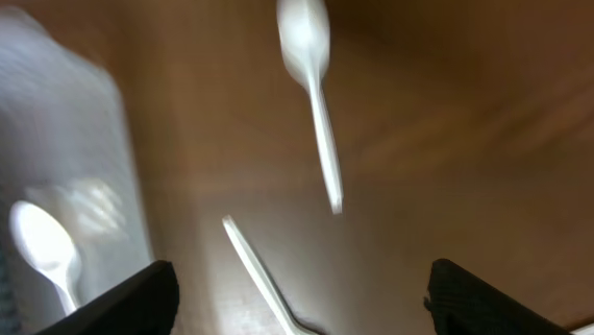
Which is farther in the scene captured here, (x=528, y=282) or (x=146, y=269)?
(x=528, y=282)

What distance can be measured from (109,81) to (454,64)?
27.0 cm

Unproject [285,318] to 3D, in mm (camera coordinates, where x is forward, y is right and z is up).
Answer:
(277, -10, -123)

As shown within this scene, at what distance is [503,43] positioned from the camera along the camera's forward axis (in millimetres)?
254

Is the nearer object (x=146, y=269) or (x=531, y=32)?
(x=146, y=269)

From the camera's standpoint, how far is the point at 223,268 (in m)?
0.276

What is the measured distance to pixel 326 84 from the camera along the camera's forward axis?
0.857ft

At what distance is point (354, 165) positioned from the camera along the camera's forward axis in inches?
10.45

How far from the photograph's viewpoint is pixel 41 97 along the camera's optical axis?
268 mm

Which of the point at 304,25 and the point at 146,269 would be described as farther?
the point at 304,25

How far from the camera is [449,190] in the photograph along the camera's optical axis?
0.868ft

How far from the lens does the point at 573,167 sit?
260 millimetres

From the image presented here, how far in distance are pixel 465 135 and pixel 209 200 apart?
207 millimetres

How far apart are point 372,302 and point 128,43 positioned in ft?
0.930

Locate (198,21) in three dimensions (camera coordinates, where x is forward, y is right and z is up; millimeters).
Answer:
(261, -77, 114)

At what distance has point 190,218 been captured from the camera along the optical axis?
0.273m

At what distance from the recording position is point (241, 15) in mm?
259

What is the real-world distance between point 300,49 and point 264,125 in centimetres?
6.5

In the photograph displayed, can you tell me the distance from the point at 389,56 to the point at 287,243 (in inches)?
6.55

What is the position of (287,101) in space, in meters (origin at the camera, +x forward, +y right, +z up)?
(0.263, -0.008, 0.051)

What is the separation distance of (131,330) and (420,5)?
0.897 feet
